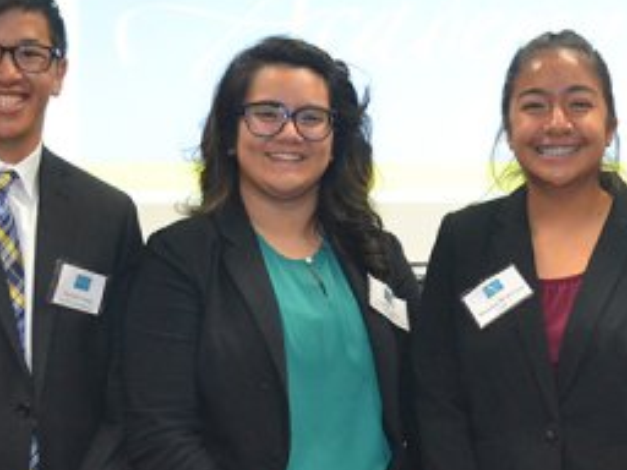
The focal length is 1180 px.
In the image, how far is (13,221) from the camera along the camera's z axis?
6.51 ft

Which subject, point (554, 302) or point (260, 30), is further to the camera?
point (260, 30)

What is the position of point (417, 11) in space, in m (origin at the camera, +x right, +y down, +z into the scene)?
(0.30, -0.64, 3.38)

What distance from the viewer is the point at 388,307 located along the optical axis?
1.99 meters

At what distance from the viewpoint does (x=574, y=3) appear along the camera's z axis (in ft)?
10.9

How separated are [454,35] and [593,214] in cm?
153

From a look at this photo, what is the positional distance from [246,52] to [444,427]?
711 millimetres

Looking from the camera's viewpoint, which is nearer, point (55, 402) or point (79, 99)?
point (55, 402)

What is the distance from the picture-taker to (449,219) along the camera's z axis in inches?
79.0

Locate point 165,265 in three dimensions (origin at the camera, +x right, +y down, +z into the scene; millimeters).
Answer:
(-234, 50, 1942)

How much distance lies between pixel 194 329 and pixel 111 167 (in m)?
1.65

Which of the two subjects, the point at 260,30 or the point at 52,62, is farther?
the point at 260,30

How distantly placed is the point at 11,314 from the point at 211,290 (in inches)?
12.0

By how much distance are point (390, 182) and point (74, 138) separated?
0.90m

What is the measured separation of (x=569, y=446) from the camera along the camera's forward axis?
181 centimetres

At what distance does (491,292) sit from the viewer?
6.14ft

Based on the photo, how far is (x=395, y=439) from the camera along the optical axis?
197 cm

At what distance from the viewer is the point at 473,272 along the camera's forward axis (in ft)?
6.29

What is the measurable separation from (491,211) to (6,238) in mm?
785

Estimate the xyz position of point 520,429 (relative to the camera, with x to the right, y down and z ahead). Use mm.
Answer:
(324, 306, 1827)

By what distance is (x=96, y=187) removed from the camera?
2086mm
